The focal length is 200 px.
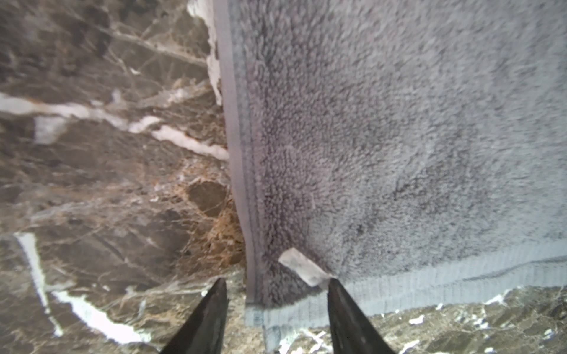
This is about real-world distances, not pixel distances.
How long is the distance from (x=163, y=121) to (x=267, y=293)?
90mm

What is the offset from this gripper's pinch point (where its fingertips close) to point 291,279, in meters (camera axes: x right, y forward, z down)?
(0.009, 0.007, -0.002)

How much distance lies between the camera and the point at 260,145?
3.16 inches

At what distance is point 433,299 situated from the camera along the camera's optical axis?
127 millimetres

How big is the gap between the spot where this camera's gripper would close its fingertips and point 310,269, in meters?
0.021

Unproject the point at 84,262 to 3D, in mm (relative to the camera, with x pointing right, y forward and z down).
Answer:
(-86, 89, 36)

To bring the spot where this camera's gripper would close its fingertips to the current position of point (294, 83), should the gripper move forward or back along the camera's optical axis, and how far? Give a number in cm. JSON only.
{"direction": "back", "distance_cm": 1.9}

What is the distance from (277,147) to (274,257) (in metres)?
0.051

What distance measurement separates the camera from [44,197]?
0.078 meters

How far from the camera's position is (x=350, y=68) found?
2.97 inches

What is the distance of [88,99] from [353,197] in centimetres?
11.1

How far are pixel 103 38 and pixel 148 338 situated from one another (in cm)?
13.3

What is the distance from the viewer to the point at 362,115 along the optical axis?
0.081 m

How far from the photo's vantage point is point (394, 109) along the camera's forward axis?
0.265ft

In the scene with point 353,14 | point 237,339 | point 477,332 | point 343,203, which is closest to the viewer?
point 353,14

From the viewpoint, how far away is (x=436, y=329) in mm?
150

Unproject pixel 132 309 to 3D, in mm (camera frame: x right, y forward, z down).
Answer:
(-72, 100, 63)

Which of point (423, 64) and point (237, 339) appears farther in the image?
point (237, 339)

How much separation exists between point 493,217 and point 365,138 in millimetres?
82

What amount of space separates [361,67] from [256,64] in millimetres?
40

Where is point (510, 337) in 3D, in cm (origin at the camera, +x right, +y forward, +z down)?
(20.3, 17.1, 13.1)

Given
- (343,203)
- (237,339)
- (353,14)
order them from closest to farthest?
(353,14)
(343,203)
(237,339)

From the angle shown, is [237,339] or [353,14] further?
[237,339]

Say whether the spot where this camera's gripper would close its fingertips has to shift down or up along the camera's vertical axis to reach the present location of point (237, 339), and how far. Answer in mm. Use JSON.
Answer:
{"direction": "down", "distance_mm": 41}

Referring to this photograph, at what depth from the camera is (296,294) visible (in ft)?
0.344

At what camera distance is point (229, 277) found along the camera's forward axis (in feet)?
0.340
